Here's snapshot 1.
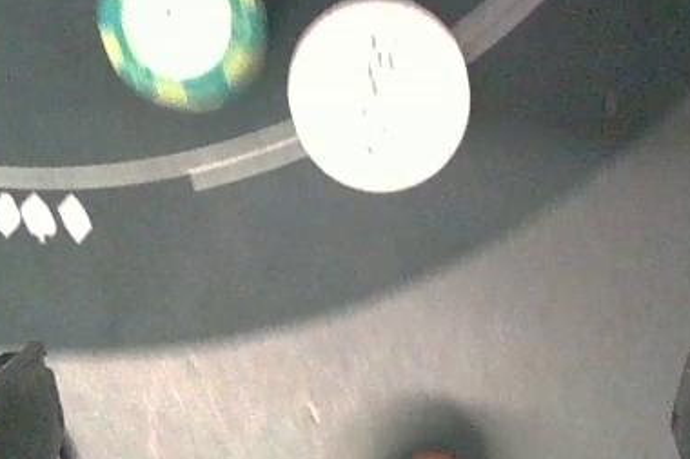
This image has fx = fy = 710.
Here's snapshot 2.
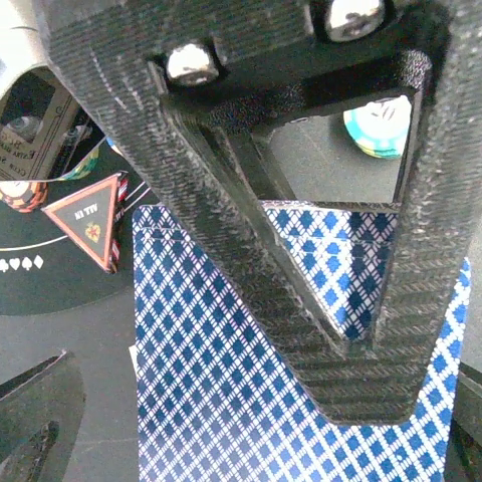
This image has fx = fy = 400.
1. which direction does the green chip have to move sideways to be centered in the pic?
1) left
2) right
1)
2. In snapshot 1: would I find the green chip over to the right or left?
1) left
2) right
1)
